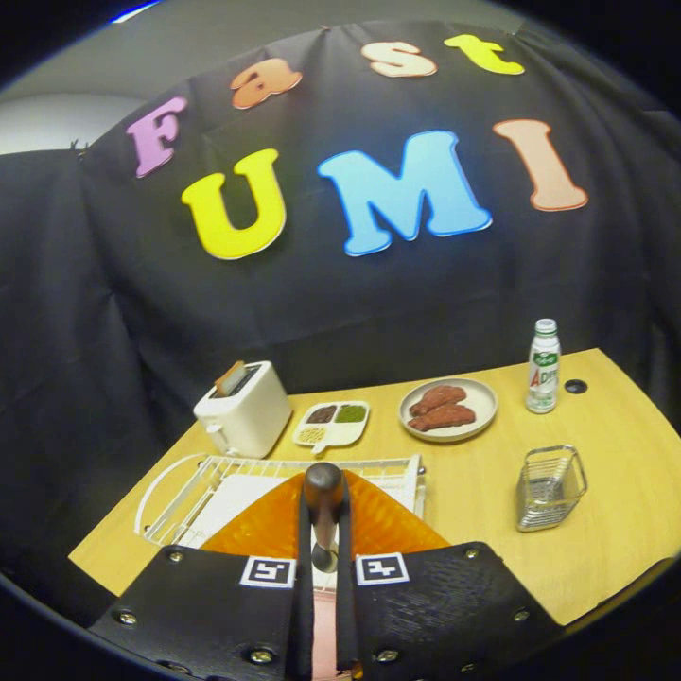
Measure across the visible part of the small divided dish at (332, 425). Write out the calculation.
Physical span ≈ 16.2 cm
Edges: (295, 430), (366, 423)
Span in pixels = √((366 - 295)² + (430 - 423)²) = 71 px
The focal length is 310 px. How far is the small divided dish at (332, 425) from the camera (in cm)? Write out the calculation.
Depth = focal length · physical span / span in pixels = 310 · 16.2 / 71 = 70.7 cm
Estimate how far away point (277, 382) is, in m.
0.75
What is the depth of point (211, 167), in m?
0.68
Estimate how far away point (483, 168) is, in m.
0.54
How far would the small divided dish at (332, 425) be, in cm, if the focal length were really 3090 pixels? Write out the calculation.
Depth = focal length · physical span / span in pixels = 3090 · 16.2 / 71 = 705.0 cm
